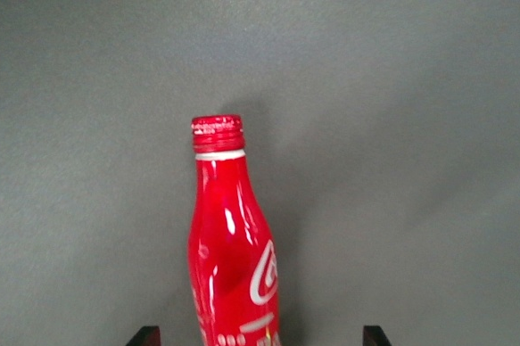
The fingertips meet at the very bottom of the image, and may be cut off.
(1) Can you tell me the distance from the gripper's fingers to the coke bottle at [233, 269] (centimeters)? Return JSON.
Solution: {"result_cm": 3.5}
